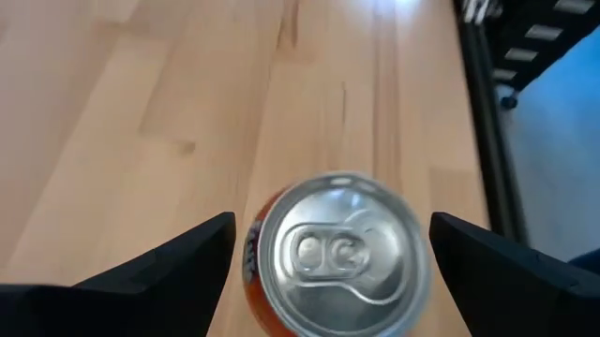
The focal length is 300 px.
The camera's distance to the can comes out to 9.2 cm.
